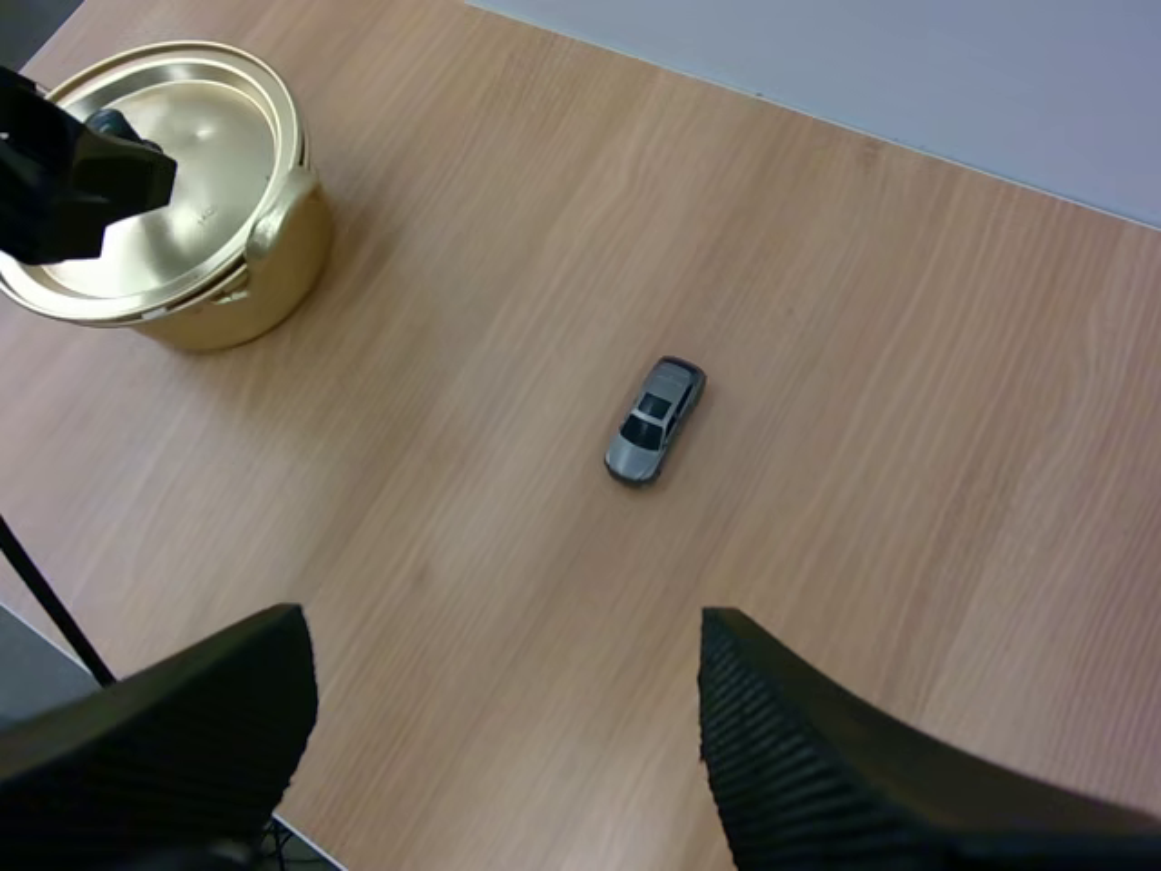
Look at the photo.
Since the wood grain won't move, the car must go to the right in the image to meet it.
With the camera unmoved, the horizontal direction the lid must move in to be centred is right.
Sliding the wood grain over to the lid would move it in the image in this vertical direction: up.
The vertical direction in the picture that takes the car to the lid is up.
